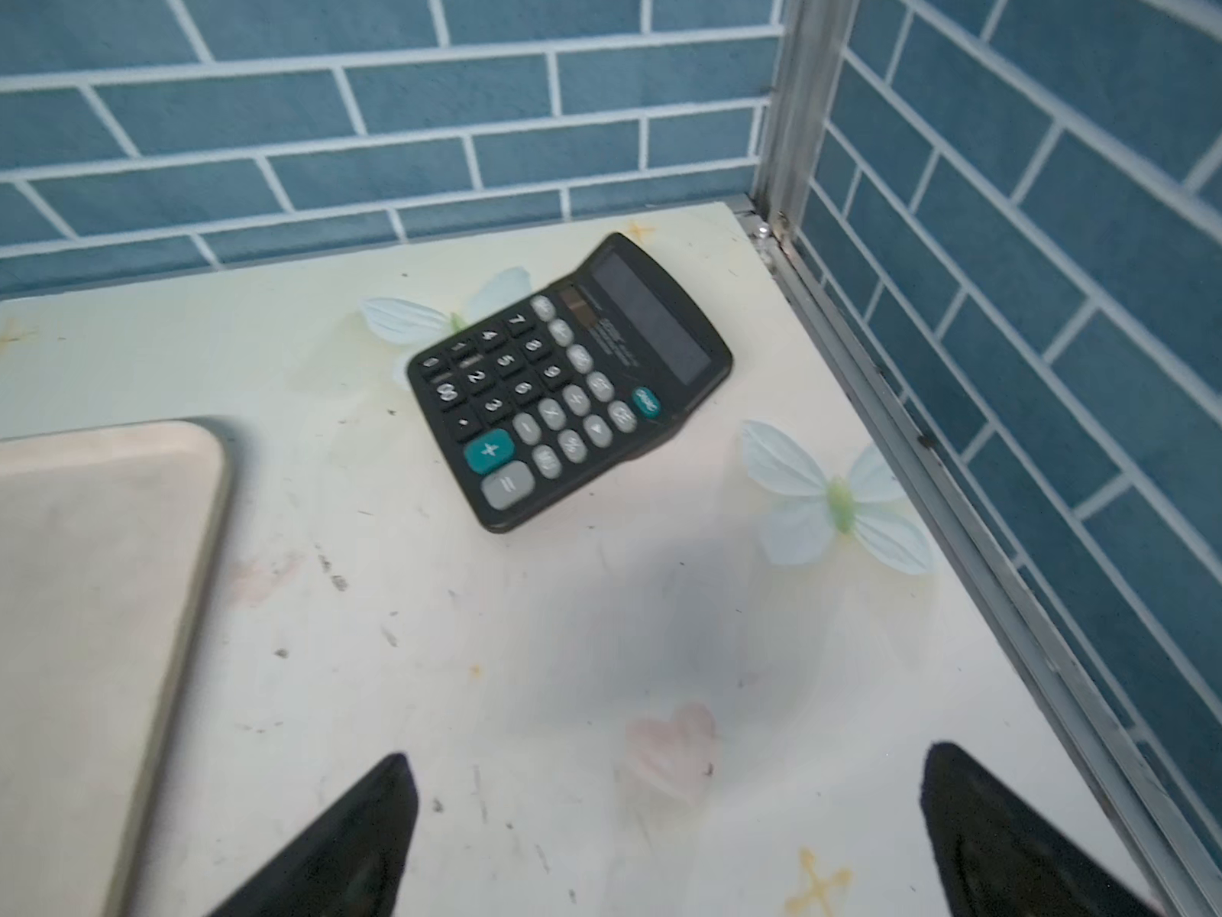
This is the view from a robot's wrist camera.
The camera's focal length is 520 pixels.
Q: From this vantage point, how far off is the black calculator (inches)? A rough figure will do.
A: About 11 inches
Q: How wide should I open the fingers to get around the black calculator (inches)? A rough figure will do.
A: About 6 inches
